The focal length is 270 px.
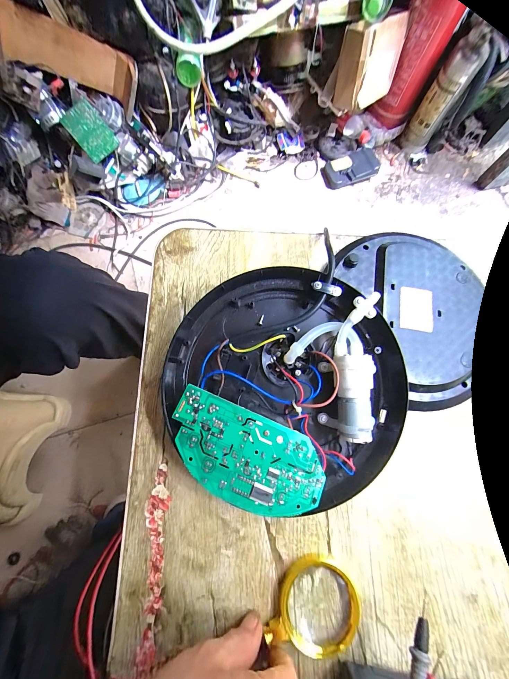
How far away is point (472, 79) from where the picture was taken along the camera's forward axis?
0.785 meters

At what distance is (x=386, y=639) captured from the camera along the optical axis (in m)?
0.244

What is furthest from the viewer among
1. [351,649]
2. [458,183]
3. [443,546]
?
[458,183]

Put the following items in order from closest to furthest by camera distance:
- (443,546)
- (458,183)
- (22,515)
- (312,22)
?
(443,546), (22,515), (312,22), (458,183)

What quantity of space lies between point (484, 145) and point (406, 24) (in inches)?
20.43

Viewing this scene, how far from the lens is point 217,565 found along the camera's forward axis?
25.0 centimetres

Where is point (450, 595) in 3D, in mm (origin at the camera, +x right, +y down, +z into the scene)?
(184, 239, 256)

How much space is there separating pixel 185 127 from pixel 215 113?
105mm

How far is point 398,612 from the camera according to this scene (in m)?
0.249

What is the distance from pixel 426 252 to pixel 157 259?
32.5 centimetres

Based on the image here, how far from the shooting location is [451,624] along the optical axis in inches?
9.81

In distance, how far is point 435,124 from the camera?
0.895 meters

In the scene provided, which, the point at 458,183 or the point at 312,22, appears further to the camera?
the point at 458,183

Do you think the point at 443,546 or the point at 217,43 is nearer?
the point at 443,546

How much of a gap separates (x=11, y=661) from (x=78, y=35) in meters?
1.178

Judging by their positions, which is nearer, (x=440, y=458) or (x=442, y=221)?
(x=440, y=458)

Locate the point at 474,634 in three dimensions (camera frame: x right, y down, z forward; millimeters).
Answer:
(199, 267, 247)

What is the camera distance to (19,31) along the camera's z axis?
68.9cm

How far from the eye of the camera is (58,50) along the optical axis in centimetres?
69.4

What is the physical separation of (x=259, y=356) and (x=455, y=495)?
251 mm

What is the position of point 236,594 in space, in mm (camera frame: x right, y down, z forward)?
(-16, 228, 244)

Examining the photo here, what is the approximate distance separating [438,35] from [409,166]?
0.317 metres

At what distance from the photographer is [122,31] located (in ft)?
2.310
